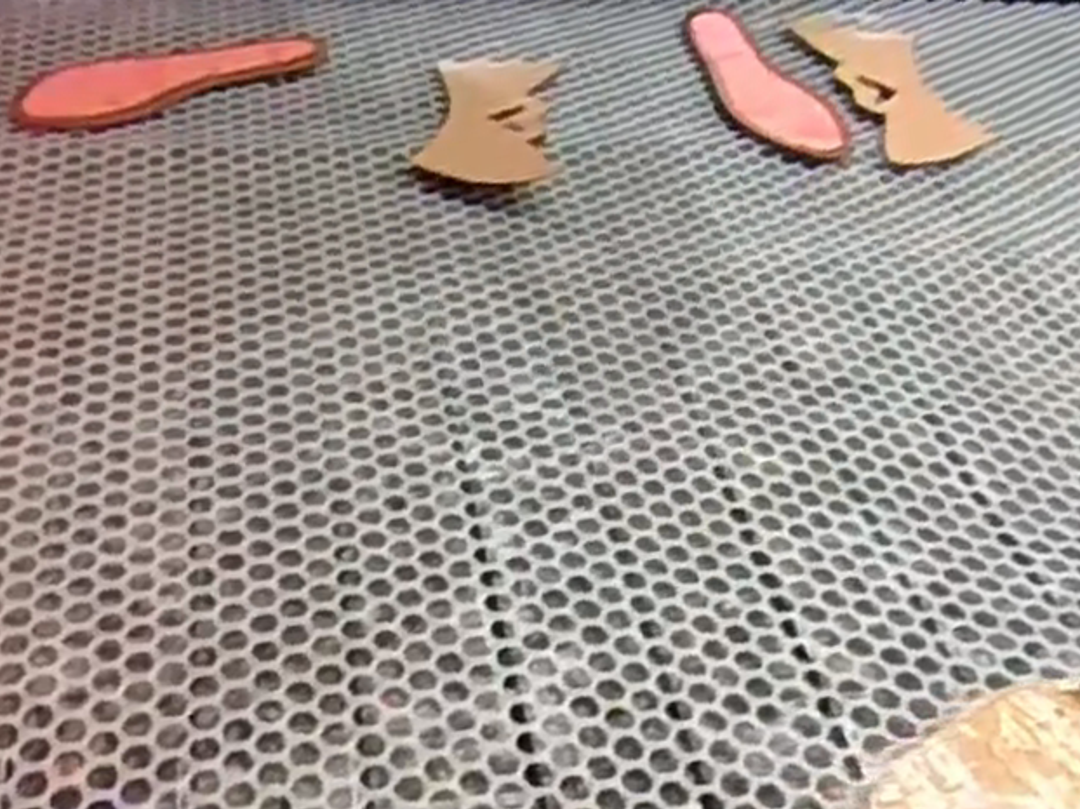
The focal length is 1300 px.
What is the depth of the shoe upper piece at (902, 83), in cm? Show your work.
Edge pixels: (817, 16), (942, 163)
True span ~ 14.8 cm
Span in the image = sqrt((942 - 817)**2 + (163 - 16)**2) = 193 px
Distance = focal length * true span / span in the image = 1300 * 14.8 / 193 = 99.7 cm
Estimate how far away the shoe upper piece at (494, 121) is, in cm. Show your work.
Edge pixels: (410, 161), (550, 161)
True span ~ 9.7 cm
Span in the image = 550 - 410 = 140 px
Distance = focal length * true span / span in the image = 1300 * 9.7 / 140 = 90.1 cm
